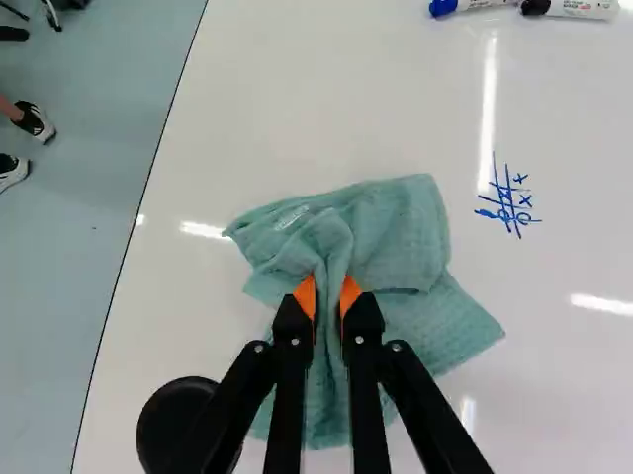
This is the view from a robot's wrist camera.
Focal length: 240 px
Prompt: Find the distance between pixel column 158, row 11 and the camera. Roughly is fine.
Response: Approximately 1253 mm.

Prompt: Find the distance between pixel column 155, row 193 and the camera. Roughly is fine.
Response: Approximately 232 mm.

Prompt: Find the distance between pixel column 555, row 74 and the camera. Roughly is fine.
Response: Approximately 251 mm.

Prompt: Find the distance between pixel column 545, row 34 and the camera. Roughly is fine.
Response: Approximately 262 mm.

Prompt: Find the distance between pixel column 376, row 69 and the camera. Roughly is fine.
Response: Approximately 255 mm.

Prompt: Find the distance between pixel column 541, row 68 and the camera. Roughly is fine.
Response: Approximately 253 mm.

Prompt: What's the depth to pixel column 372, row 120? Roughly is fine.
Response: 244 mm from the camera.

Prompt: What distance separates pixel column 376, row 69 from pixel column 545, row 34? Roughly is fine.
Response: Just about 213 mm.

